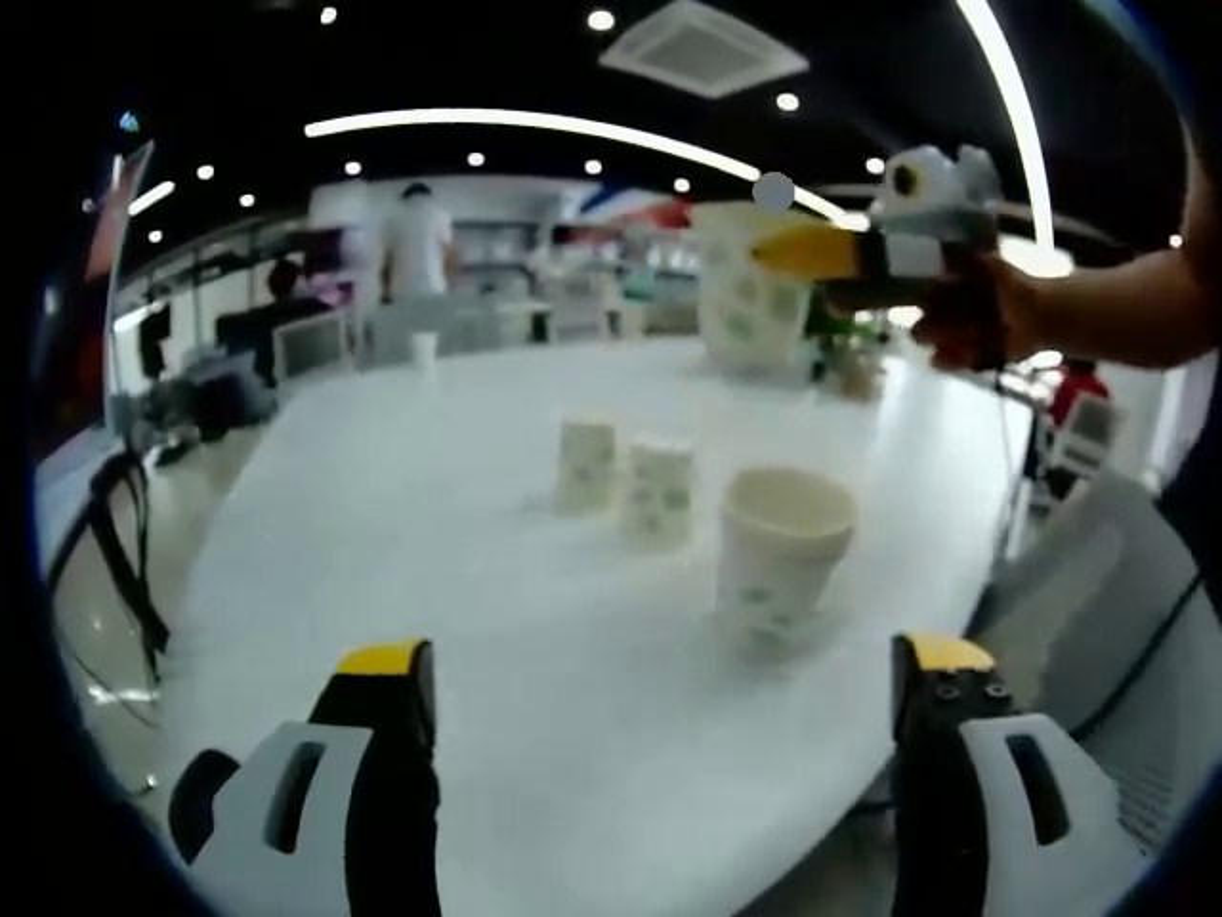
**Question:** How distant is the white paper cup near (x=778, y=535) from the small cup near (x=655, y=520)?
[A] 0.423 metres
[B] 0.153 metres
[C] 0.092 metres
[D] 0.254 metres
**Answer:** [B] 0.153 metres

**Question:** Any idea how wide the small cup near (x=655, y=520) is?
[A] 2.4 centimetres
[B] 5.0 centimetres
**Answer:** [B] 5.0 centimetres

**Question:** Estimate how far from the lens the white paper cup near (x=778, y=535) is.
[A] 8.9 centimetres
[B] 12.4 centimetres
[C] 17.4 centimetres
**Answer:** [C] 17.4 centimetres

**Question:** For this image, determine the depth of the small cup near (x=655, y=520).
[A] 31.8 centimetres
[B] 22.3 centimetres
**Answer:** [A] 31.8 centimetres

